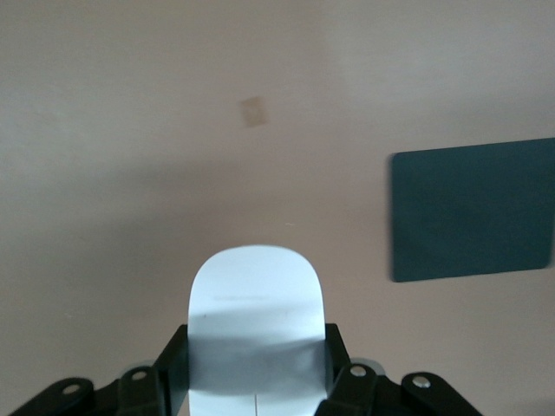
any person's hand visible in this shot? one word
No

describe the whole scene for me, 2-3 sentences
A white, rounded object that looks like a computer mouse sits between two black gripper fingers at the bottom of the view. Behind it is a plain beige surface with a small tan patch on it. A dark teal rectangular mat with rounded corners lies at the right edge, partly cut off.

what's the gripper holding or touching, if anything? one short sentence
It has a smooth white object with a rounded end, which looks like a computer mouse, between its black fingers.

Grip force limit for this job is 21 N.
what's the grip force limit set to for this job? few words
21 N

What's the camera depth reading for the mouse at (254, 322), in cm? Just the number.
14

